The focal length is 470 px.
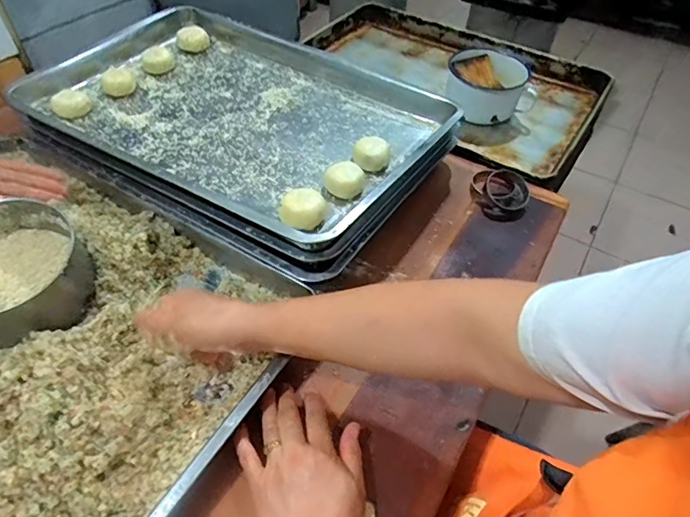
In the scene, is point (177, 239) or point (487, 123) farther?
point (487, 123)

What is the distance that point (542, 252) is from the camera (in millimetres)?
645

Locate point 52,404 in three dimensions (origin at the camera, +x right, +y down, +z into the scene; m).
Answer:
(-0.261, 0.130, 0.420)

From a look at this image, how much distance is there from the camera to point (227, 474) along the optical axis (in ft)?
1.459

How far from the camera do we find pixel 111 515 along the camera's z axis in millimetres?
408

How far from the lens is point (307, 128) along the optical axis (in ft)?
2.384

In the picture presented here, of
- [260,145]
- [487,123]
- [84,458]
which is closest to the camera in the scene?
[84,458]

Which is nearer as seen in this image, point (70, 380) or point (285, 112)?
point (70, 380)

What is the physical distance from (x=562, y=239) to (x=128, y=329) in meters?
1.397

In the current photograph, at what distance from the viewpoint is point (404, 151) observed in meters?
0.695

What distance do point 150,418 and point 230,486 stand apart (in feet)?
0.324

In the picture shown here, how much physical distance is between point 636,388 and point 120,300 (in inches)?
19.07

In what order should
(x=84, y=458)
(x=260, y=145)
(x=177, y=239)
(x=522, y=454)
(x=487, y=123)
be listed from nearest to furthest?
(x=84, y=458) → (x=522, y=454) → (x=177, y=239) → (x=260, y=145) → (x=487, y=123)

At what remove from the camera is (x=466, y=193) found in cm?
72.9

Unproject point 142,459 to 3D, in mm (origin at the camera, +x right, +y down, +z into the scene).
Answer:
(-185, 183, 430)

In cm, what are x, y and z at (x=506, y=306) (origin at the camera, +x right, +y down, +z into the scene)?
(12.5, 3.7, 36.3)

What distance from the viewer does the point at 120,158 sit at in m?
0.590

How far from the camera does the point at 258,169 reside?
0.653 metres

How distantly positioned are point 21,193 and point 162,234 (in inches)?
7.00

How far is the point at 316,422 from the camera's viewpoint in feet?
1.472

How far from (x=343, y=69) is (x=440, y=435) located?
0.604 metres

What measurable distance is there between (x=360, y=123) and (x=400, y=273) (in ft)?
0.866

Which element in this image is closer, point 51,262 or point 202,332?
point 202,332
